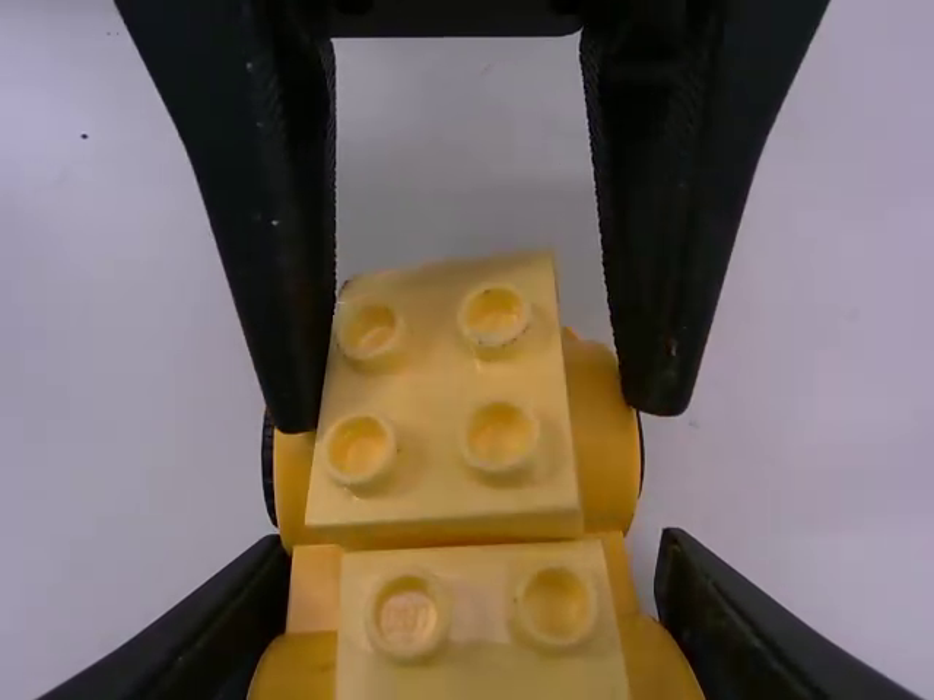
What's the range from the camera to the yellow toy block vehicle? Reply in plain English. Depth: 69mm.
